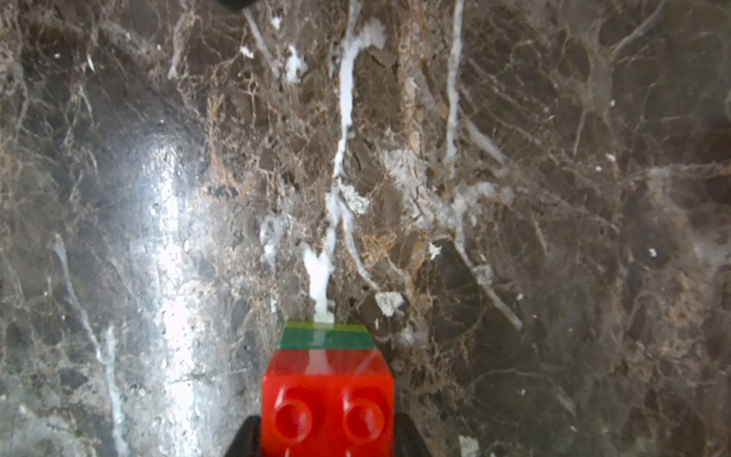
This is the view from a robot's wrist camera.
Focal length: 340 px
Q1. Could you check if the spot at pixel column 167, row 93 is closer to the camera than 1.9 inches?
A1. No.

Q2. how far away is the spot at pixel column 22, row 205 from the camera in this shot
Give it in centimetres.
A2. 11.3 centimetres.

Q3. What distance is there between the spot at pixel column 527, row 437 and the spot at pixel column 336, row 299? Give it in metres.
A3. 0.093 metres.

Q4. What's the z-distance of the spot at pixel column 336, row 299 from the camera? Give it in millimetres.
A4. 130 millimetres.

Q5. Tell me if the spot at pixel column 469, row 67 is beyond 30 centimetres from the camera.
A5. No.

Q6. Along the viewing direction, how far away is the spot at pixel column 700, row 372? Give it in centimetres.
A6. 15.3 centimetres.

